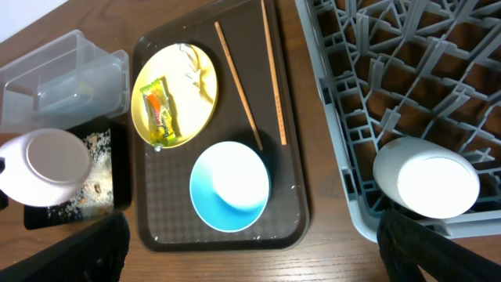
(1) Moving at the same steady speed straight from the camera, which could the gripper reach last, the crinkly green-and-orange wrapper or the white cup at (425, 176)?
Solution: the crinkly green-and-orange wrapper
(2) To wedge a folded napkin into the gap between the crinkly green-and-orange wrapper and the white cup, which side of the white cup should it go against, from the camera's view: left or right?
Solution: left
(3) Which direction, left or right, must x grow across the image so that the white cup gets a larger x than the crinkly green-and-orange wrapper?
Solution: right
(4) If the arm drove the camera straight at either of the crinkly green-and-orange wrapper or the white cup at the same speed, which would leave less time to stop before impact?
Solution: the white cup
